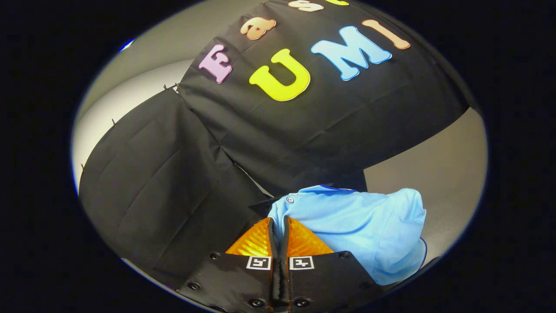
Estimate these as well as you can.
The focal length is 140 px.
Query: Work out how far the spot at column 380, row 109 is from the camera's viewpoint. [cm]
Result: 56.5 cm
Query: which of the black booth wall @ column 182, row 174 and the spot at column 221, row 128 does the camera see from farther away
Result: the spot at column 221, row 128
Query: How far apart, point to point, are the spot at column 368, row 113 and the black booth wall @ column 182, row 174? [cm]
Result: 111.5 cm
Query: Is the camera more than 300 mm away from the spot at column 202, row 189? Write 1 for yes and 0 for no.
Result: 1
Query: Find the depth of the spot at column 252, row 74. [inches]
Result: 27.1 in
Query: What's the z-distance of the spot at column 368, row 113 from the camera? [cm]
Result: 60.7 cm
